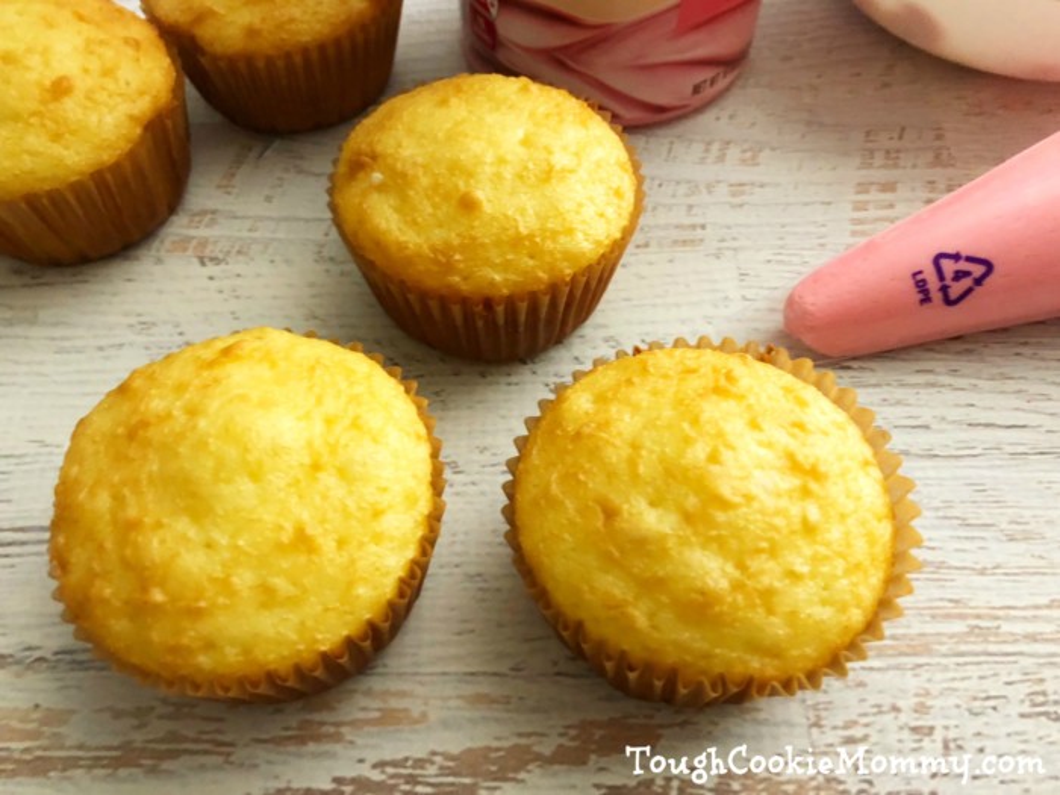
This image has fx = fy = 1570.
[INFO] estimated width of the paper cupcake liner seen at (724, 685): 67 mm
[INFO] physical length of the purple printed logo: 16 mm
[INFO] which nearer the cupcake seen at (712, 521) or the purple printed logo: the cupcake
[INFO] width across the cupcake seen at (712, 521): 70 mm
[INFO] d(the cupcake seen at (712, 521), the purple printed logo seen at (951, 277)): 84 mm
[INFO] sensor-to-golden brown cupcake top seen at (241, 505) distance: 261 mm
